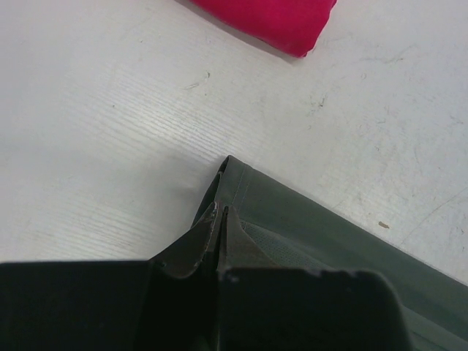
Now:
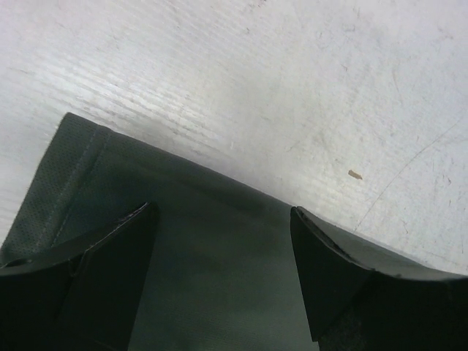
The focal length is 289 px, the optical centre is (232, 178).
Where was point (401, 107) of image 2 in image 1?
[421, 175]
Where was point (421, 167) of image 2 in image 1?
[437, 220]
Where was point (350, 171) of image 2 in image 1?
[380, 222]
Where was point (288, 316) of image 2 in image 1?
hidden
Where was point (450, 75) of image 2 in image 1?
[461, 150]
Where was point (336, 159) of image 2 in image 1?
[369, 213]
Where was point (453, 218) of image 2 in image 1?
[467, 261]
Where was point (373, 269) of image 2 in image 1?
on the gripper
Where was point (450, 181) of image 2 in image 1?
[463, 232]
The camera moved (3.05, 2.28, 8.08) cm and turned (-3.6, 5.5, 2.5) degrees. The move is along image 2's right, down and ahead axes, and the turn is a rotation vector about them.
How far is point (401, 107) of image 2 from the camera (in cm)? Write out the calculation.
Match in image 1: (421, 175)
Lens distortion: small
Without the rotation = (421, 175) rotated by (3.6, -5.5, -2.5) degrees = (384, 150)
Shift in y = 150 - 107 = 43 px
Pixels from centre = 150 - 178 = -28 px
Depth = (focal length · move down - pixels from centre · move ahead) / shift = (289 · 2.28 - (-28) · 8.08) / 43 = (658.92 - (-226.24)) / 43 = 885.16 / 43 = 20.6 cm
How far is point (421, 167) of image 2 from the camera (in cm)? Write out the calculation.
Match in image 1: (437, 220)
Lens distortion: small
Without the rotation = (437, 220) rotated by (3.6, -5.5, -2.5) degrees = (398, 192)
Shift in y = 192 - 167 = 25 px
Pixels from centre = 192 - 178 = 14 px
Depth = (focal length · move down - pixels from centre · move ahead) / shift = (289 · 2.28 - 14 · 8.08) / 25 = (658.92 - 113.12) / 25 = 545.8 / 25 = 21.8 cm
